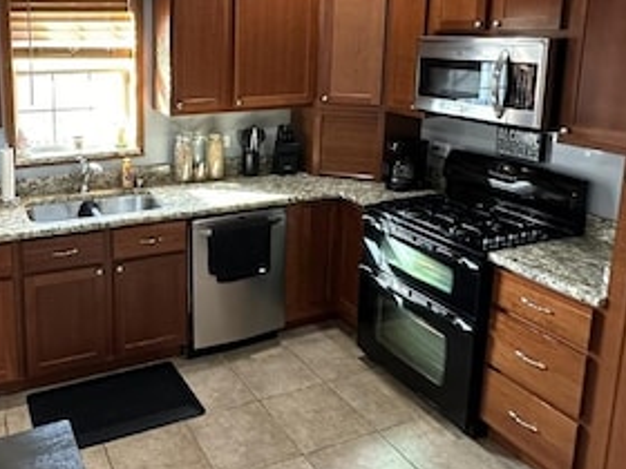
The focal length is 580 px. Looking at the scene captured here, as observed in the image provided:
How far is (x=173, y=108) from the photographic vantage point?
10.8 ft

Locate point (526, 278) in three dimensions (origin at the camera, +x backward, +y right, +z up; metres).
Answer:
(-2.71, 0.82, -0.14)

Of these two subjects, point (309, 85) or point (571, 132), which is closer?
point (571, 132)

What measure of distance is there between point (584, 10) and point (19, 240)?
9.01ft

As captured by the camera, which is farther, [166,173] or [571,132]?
[166,173]

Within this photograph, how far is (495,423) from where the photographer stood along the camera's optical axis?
9.93 ft

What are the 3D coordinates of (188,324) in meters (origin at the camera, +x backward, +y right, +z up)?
(-3.39, -0.73, -0.50)

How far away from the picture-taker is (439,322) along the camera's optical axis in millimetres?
3071

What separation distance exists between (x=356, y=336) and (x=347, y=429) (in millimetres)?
707

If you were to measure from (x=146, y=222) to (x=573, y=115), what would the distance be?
2.05 m

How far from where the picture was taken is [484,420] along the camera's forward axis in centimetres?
309

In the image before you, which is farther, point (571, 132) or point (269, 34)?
point (269, 34)

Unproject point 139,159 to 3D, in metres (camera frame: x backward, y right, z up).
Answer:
(-3.59, -1.12, 0.48)

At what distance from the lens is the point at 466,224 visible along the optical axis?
3100mm

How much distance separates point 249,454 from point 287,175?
5.85ft

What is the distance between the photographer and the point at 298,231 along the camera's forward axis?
3628 mm

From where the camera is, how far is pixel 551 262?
2793mm

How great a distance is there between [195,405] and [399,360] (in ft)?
3.52

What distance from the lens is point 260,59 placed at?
11.5ft

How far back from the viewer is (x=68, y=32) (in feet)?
10.2

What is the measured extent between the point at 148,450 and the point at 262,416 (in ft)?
1.94
